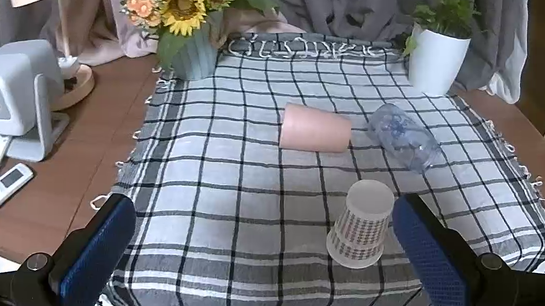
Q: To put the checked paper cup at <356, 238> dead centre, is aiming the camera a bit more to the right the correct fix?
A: yes
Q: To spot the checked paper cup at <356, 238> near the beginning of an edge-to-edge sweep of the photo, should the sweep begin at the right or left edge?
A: right
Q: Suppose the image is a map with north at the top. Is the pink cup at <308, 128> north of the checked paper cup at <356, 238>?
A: yes
